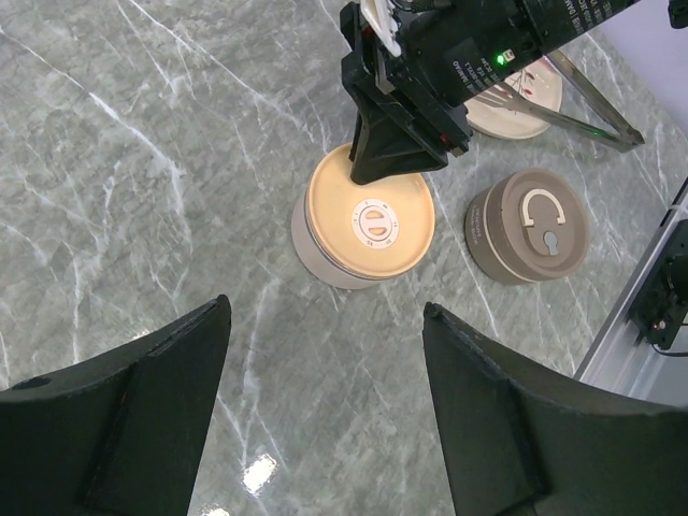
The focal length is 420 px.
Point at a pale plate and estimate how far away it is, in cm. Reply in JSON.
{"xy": [539, 81], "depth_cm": 54.6}
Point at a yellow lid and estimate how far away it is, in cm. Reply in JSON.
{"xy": [376, 226], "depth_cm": 34.6}
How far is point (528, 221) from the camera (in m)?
0.412
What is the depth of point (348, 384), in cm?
38.3
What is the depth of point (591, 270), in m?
0.518
